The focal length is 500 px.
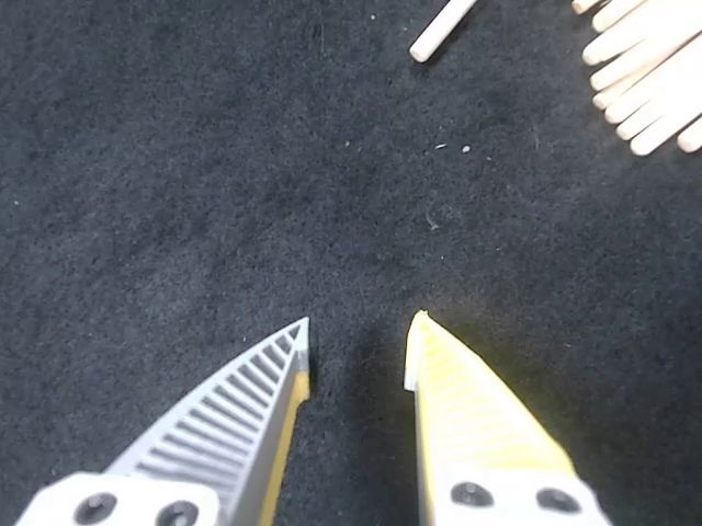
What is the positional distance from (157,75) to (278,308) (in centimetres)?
8.5

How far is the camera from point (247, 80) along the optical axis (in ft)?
0.510

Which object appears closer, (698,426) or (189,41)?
(698,426)

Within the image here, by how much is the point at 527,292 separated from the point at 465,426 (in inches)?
2.32

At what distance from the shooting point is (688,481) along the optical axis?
0.409 feet

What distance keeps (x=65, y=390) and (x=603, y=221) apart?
163mm

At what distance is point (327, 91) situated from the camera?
0.151m

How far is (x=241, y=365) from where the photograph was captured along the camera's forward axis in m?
0.105

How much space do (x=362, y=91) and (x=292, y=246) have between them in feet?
0.167

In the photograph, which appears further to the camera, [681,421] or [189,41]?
[189,41]

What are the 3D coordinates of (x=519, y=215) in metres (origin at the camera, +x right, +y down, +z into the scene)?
(0.050, -0.011, 0.138)

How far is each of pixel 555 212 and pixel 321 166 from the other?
67 millimetres

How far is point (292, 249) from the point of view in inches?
5.78

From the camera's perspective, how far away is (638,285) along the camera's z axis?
0.132m

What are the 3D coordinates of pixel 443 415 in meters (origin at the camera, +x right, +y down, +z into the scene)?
(0.019, 0.029, 0.092)

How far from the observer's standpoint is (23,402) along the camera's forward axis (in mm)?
153

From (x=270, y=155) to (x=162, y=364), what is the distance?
0.070 meters

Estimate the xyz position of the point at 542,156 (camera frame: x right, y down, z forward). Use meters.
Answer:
(0.057, -0.028, 0.139)

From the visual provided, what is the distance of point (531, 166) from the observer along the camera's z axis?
139 mm

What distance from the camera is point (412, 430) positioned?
0.135m
